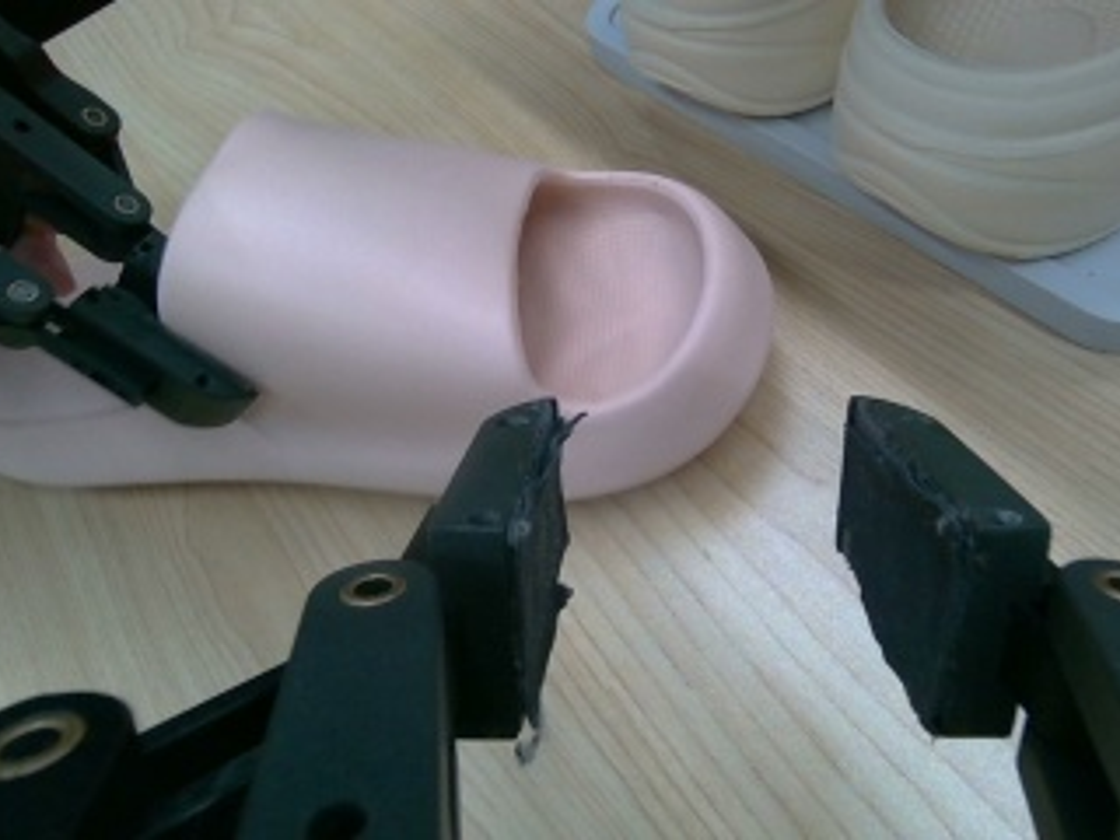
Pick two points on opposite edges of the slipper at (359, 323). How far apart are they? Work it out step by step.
True span ≈ 9.2 cm
Edge pixels: (356, 483), (363, 133)
Apparent span = √((363 - 356)² + (483 - 133)²) = 350 px
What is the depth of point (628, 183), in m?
0.21
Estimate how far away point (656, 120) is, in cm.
27.8
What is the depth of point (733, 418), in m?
0.20
